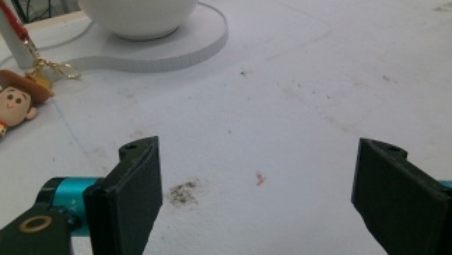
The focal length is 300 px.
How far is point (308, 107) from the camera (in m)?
0.273
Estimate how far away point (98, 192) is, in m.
0.069
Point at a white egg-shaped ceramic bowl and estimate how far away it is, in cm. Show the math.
Pixel: (137, 6)
Edges: (81, 7), (193, 7)
Span in pixels = 193 - 81 = 112 px
Actual span ~ 11.2 cm
Distance = focal length * actual span / span in pixels = 300 * 11.2 / 112 = 30.0 cm
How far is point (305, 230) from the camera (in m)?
0.185
